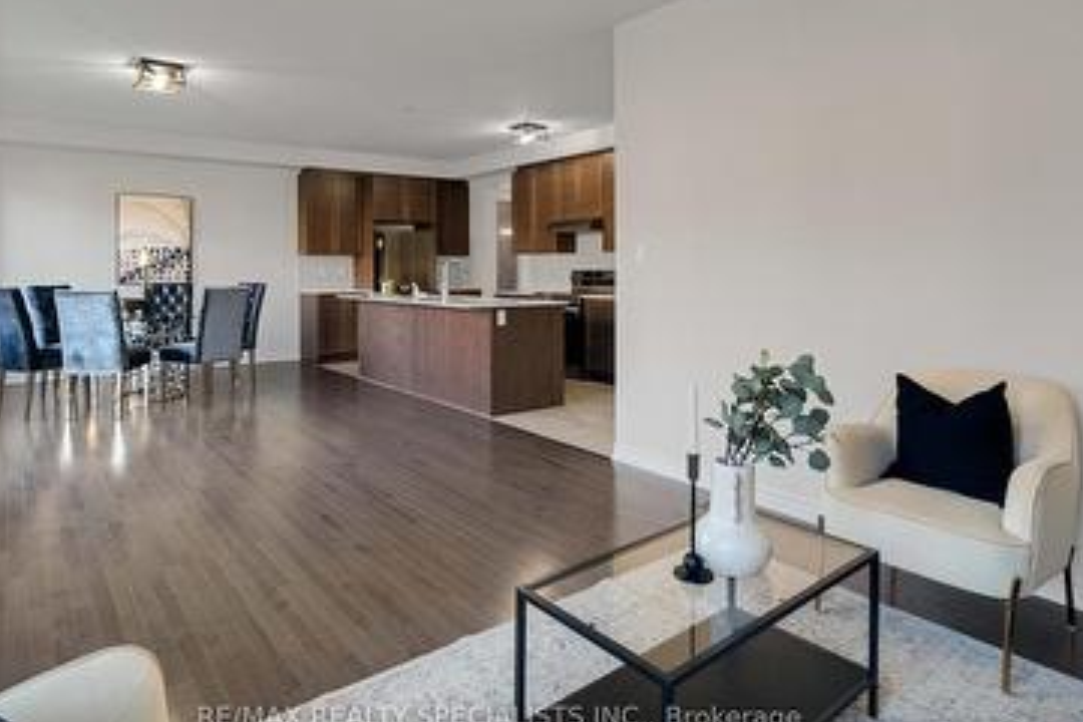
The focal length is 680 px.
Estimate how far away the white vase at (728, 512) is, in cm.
175.0
